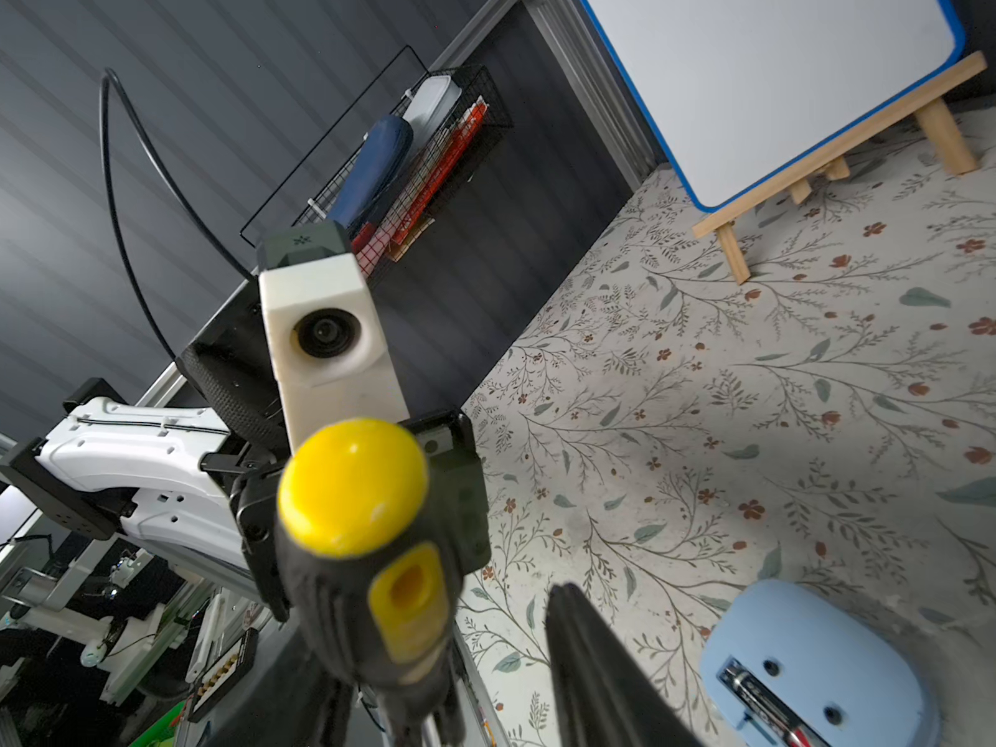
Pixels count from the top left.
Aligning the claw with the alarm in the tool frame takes 20 cm right and 15 cm down.
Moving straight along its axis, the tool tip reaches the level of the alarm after 9 cm.
